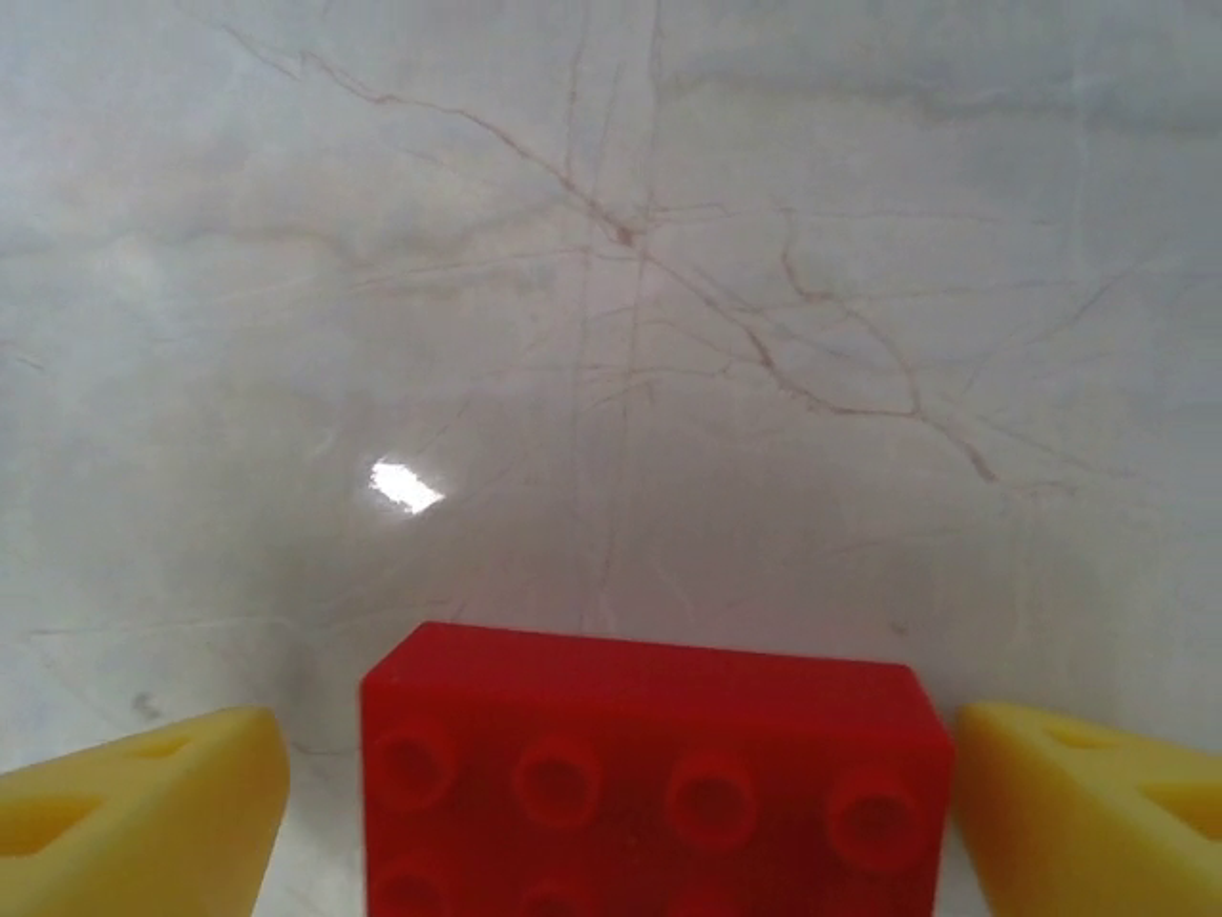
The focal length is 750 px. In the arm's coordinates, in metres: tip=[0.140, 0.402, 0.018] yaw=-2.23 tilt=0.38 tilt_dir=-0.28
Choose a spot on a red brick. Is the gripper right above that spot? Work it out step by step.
Red brick: pixel (655, 765)
Spot straight below the gripper: (614, 744)
Gap right in the image ≈ 0.006 m
Gap up in the image ≈ 0.005 m, ignoring height (the point only appears below the landing spot because of the viewpoint)
Image right, in the arm's axes = (cos(yaw), sin(yaw)) = (cos(-2.23), sin(-2.23)) = (-0.612, -0.790)
Image up, in the arm's axes = (-sin(yaw), cos(yaw)) = (0.790, -0.612)
Move = gap right × image right + gap up × image up = 0.006 × (-0.612, -0.790) + 0.005 × (0.790, -0.612) = (0.000, -0.008) m
Target = tip + move = (0.140, 0.402) + (0.000, -0.008) = (0.140, 0.394) m
Length of the move = √(0.000² + (-0.008)²) = 0.008 m
Lined up (within 0.02 m)? 0.008 < 0.02, so yes
